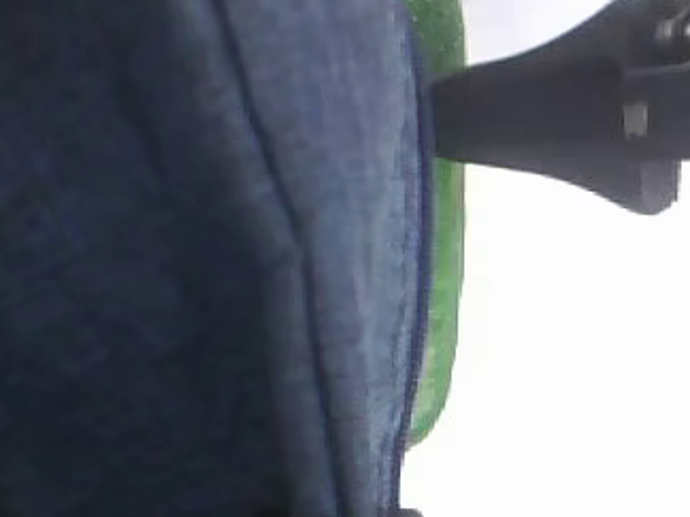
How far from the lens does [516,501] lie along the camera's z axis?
0.393 m

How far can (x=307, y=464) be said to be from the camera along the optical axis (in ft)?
0.340

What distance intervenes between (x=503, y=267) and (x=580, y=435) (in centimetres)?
7.8

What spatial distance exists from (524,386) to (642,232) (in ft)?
0.342

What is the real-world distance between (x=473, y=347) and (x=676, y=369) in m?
0.129

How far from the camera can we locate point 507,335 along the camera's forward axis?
0.401 m

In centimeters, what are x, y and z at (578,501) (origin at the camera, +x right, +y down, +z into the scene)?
(9.3, 9.7, 41.7)

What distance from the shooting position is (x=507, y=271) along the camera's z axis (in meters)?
0.405

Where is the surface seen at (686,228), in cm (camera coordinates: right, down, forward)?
(15.6, -1.3, 48.6)

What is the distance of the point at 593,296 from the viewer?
1.435 ft

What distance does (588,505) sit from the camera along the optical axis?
0.420 meters

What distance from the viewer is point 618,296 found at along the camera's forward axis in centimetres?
44.9

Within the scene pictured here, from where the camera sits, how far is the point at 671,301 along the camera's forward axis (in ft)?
1.551

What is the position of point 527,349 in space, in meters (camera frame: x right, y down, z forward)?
(0.071, 0.036, 0.408)

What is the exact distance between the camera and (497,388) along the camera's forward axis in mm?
394
